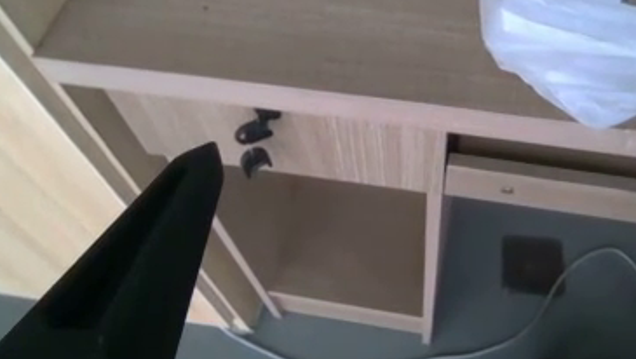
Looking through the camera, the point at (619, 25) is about 28cm away.
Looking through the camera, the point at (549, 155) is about 45cm away.
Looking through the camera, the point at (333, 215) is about 98cm away.
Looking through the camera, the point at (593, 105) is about 33cm away.
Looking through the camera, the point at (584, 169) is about 45cm away.
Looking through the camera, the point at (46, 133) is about 51cm away.
